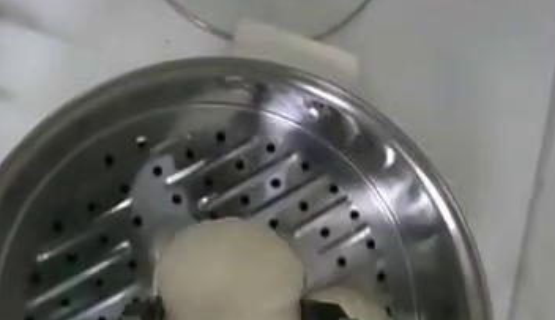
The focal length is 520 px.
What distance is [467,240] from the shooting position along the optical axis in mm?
311

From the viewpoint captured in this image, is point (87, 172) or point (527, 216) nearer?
point (87, 172)

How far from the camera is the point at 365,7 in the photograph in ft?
1.926

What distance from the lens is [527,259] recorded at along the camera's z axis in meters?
0.565

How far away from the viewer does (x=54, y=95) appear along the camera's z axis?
0.485 m

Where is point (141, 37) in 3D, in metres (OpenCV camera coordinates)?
(-0.140, -0.125, 0.520)

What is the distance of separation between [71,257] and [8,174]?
0.086 m

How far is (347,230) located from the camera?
14.63 inches

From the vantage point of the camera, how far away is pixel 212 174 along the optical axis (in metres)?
0.354

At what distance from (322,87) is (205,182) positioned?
104 millimetres

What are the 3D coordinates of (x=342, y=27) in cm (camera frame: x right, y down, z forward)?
(6.7, -14.1, 57.6)

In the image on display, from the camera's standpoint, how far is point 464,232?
31.2 cm

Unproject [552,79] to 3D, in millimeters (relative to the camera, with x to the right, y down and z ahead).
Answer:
(301, -88, 622)

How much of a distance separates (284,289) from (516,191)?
431 millimetres

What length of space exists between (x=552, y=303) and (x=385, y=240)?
25.0 cm

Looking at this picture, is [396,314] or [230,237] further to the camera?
[396,314]

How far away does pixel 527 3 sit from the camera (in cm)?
63.6

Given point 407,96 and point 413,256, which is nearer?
point 413,256

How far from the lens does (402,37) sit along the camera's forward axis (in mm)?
590

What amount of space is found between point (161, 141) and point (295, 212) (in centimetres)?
10.5

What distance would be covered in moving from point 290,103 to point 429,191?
98mm

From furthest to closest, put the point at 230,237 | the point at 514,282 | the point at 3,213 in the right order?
1. the point at 514,282
2. the point at 3,213
3. the point at 230,237

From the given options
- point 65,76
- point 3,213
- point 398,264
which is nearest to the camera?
point 3,213
